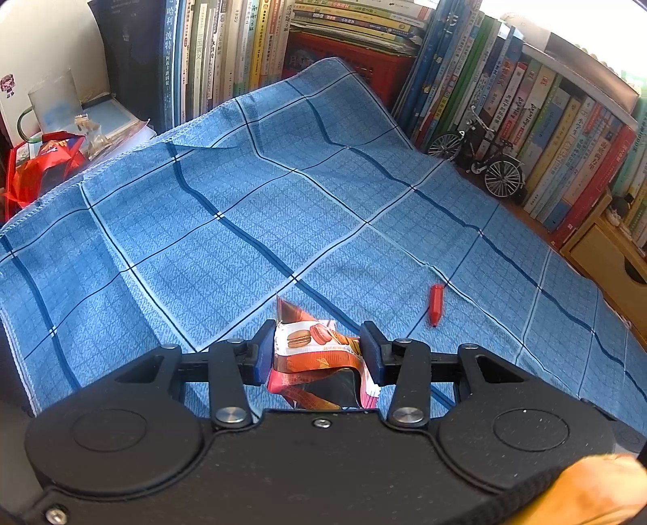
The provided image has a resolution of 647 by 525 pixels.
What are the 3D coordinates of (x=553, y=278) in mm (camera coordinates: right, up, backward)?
(312, -32, -319)

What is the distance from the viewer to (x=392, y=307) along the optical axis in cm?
25.4

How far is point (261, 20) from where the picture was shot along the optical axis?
369 mm

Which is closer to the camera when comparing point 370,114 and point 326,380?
point 326,380

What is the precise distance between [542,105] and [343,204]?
335 millimetres

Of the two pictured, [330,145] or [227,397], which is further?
[330,145]

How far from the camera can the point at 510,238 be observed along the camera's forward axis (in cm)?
34.7

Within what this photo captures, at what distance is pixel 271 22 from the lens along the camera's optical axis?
0.380 m

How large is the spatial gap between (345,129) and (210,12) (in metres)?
0.268

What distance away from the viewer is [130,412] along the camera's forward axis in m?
0.052

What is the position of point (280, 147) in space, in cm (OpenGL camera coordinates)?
(-5.3, 14.1, -37.8)

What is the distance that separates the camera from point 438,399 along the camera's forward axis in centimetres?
20.7

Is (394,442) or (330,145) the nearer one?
(394,442)

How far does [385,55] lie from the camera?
36.6 centimetres

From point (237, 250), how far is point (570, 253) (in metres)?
0.469

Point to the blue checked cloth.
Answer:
(242,226)

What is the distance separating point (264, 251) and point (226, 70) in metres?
0.329

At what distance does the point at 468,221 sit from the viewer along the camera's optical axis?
349mm
